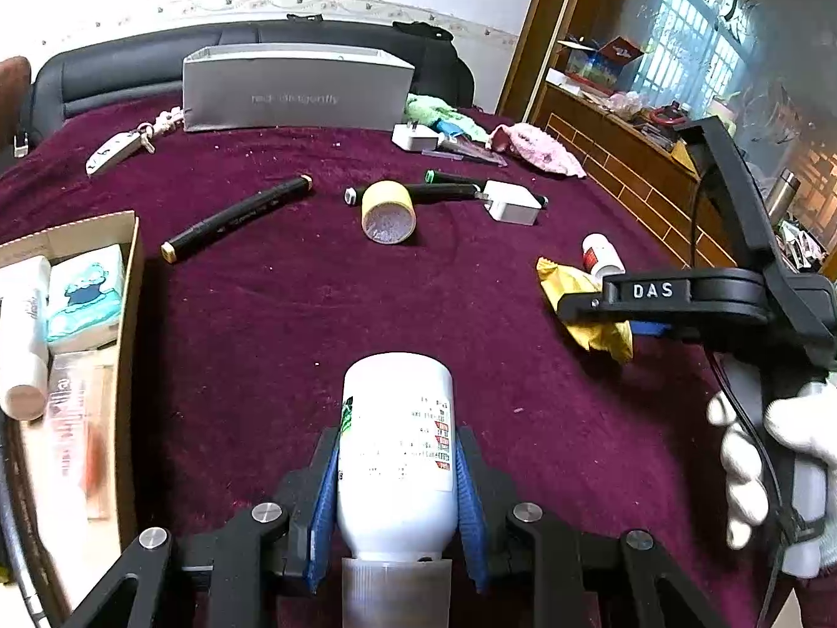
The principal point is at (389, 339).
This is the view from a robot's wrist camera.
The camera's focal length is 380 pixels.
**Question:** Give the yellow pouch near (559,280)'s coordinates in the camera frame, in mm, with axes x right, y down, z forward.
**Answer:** [117, -44, 247]

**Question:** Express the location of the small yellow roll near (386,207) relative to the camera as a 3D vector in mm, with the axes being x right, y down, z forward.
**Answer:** [-5, -98, 264]

